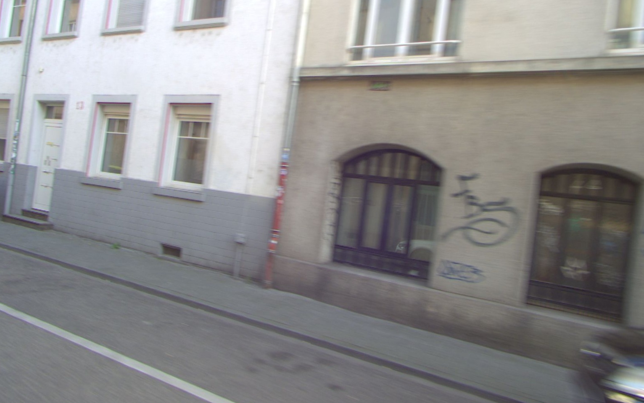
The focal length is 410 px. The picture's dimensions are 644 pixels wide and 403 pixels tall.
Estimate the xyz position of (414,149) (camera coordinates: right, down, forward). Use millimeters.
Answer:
(1323, -718, 6008)

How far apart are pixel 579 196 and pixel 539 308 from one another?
147cm

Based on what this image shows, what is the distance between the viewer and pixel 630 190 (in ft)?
17.0

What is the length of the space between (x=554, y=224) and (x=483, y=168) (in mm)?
1147

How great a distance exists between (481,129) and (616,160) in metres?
1.54

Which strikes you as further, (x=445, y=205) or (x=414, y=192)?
(x=414, y=192)

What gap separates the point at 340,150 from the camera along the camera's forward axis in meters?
6.51

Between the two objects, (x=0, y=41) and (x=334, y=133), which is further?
(x=0, y=41)

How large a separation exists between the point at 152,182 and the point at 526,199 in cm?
659

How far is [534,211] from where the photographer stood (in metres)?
5.53

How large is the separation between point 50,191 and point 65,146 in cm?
127

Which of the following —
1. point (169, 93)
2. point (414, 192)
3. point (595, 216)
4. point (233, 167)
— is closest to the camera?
point (595, 216)

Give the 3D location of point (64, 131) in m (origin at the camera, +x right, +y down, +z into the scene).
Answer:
(-5.94, -1.54, 9.36)

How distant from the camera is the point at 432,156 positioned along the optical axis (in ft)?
19.3

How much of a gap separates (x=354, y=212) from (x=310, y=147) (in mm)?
1258

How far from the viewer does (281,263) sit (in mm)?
6795

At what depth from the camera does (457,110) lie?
19.0ft

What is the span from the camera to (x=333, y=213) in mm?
6778

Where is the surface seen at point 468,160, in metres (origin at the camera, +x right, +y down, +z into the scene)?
(1.98, -0.54, 5.65)

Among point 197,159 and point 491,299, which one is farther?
point 197,159

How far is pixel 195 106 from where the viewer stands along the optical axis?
7874 mm

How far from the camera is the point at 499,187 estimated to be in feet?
18.0

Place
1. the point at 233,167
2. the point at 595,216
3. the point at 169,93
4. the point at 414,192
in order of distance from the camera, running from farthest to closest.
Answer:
the point at 169,93 → the point at 233,167 → the point at 414,192 → the point at 595,216
